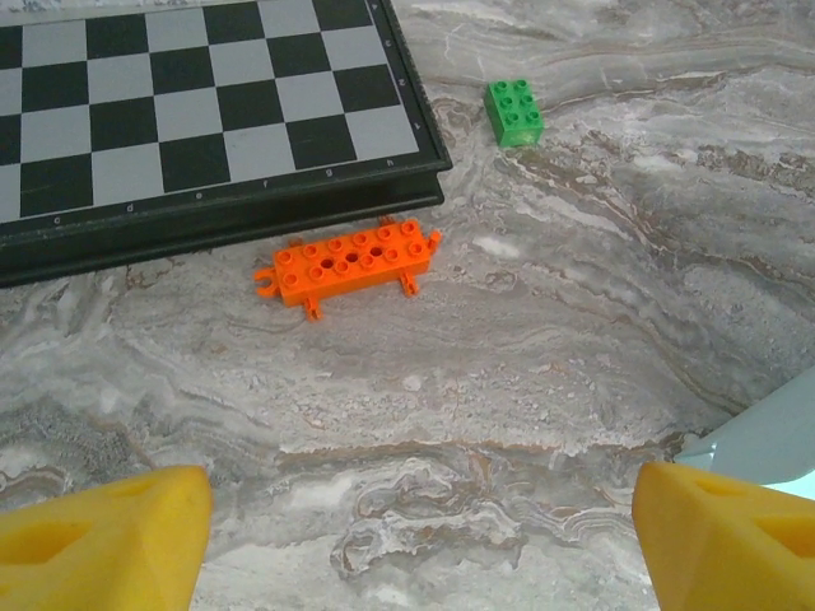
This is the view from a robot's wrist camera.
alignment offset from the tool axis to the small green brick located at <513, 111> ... Right by 0.07 m, up by 0.04 m.
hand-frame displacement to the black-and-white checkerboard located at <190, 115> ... Left by 0.15 m, up by 0.04 m, forward by 0.28 m.
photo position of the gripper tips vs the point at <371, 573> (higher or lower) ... Higher.
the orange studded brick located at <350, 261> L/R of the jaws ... Left.
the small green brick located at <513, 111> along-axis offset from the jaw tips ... 0.33 m.
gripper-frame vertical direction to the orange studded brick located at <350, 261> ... Down.
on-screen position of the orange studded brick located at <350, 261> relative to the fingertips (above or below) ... Above.
